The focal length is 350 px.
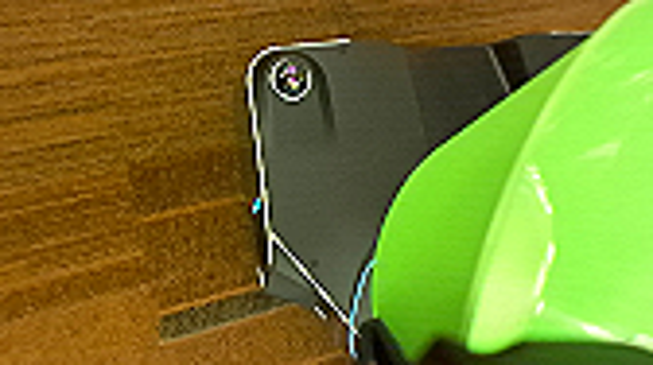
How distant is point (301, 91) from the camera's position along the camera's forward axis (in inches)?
17.86

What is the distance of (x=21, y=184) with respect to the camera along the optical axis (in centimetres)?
65.1

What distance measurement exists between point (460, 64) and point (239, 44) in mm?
457

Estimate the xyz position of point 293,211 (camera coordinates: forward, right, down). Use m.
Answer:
(0.418, -0.039, 0.034)

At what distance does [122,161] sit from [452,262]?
731 millimetres

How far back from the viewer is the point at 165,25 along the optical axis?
0.729 meters

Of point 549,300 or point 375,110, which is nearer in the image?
point 549,300

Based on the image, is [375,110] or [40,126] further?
[40,126]

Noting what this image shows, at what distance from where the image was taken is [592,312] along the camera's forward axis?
178 mm

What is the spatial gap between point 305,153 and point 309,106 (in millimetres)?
63

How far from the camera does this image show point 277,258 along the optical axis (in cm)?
40.6

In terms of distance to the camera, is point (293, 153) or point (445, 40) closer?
point (293, 153)

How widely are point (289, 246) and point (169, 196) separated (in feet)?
1.303

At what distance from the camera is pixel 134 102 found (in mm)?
702

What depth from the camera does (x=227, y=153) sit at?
2.377 ft

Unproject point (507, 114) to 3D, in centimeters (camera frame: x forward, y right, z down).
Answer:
(11.3, 5.8, -2.2)

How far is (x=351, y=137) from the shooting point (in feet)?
1.482

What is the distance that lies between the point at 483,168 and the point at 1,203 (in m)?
0.836

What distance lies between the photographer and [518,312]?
6.85 inches

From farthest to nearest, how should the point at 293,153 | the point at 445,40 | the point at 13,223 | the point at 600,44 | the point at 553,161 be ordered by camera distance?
1. the point at 445,40
2. the point at 13,223
3. the point at 293,153
4. the point at 553,161
5. the point at 600,44

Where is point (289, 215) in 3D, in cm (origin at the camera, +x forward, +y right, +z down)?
(41.6, -4.3, 3.9)

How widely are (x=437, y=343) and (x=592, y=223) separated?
13.1cm

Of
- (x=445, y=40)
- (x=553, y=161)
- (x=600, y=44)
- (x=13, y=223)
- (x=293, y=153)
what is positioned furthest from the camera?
(x=445, y=40)
